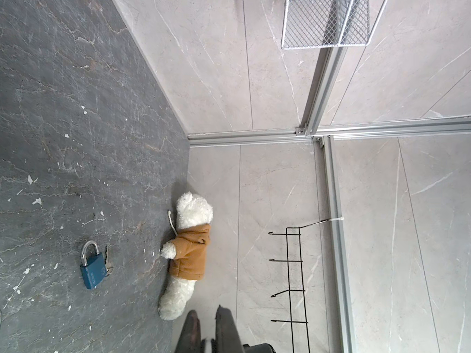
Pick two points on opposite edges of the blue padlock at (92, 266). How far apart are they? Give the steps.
Actual size ~ 6.2 cm
Endpoints: (87, 241), (97, 284)
Size in pixels = sqrt((97 - 87)**2 + (284 - 241)**2) = 44 px
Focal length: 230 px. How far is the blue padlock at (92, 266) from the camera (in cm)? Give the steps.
Depth = focal length * actual size / size in pixels = 230 * 6.2 / 44 = 32.4 cm
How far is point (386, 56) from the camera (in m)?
0.51
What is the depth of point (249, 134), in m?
0.82
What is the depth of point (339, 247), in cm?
66.0
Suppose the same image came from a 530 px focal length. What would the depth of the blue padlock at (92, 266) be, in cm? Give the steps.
Depth = focal length * actual size / size in pixels = 530 * 6.2 / 44 = 74.7 cm
